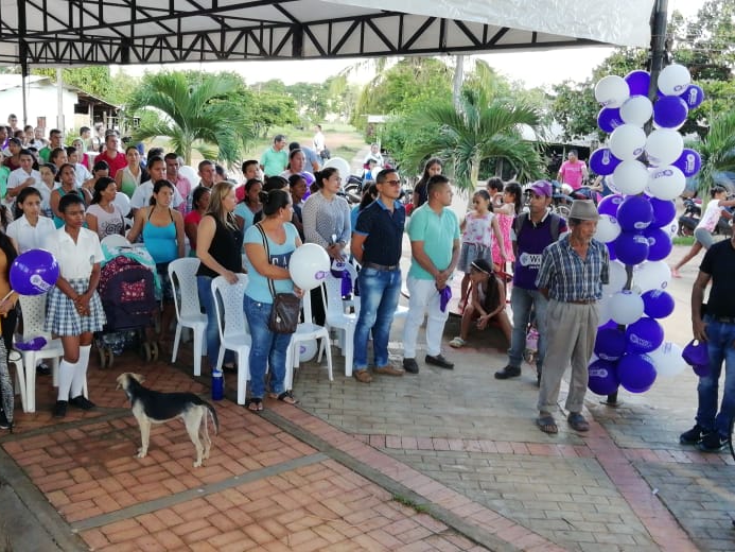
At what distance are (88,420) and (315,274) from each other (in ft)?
5.94

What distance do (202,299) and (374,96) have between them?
75.6ft

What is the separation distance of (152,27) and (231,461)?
10892mm

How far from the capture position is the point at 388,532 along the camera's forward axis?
3.84m

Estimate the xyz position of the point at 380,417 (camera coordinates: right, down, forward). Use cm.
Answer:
(9, 101, 537)

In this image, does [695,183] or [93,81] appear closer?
[695,183]

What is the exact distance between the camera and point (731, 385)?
4.94 meters

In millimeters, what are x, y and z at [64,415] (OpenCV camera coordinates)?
(-2035, 938, 4864)

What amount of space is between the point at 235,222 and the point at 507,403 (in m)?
2.53

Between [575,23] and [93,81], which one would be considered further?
[93,81]

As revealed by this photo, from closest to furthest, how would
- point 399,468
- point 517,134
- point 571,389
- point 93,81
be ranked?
point 399,468
point 571,389
point 517,134
point 93,81

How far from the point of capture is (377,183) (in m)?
6.04

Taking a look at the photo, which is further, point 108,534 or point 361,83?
point 361,83

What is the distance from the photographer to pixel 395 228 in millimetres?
5916

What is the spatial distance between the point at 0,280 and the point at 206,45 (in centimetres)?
1092

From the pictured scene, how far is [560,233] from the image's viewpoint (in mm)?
6219

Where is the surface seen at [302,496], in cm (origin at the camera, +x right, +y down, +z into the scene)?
(-36, 122, 412)

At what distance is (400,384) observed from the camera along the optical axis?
19.9 ft

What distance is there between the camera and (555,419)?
5.53 m

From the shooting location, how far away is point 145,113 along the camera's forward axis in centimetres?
1277

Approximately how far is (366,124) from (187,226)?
91.5 ft

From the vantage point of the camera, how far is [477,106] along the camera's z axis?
10.8m

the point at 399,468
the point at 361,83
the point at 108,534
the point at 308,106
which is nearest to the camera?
the point at 108,534
